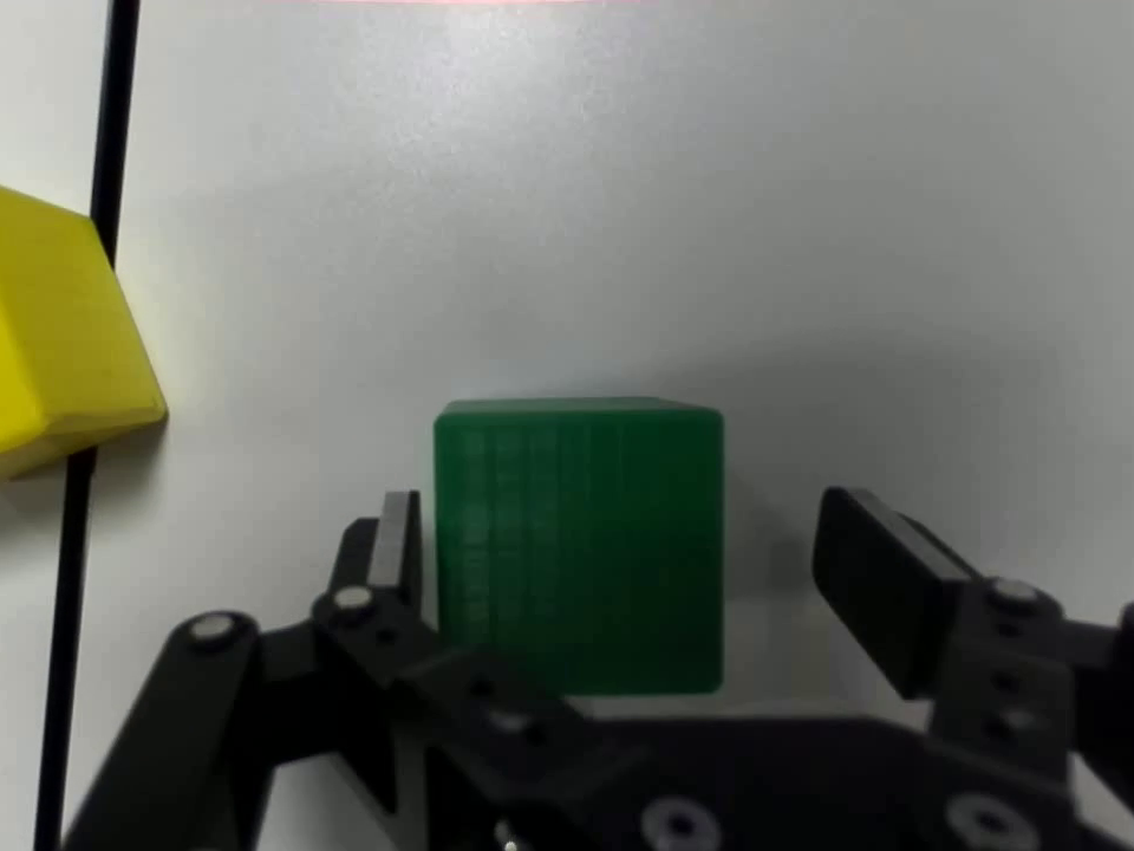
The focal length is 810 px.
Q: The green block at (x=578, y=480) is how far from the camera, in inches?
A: Estimated at 5.4 in.
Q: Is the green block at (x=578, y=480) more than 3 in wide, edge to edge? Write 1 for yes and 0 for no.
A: 0
